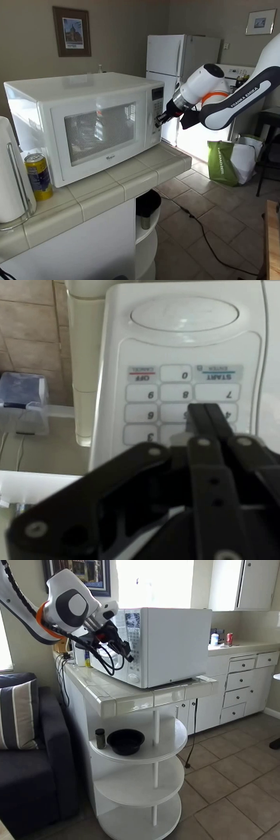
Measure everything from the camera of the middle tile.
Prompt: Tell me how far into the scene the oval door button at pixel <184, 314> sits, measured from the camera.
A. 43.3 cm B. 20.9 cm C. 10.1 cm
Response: B

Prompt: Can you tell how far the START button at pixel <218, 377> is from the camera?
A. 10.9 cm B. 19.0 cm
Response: B

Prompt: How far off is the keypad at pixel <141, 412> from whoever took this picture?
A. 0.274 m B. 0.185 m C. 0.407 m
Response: B

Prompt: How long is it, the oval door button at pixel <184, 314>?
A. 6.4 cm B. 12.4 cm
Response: A

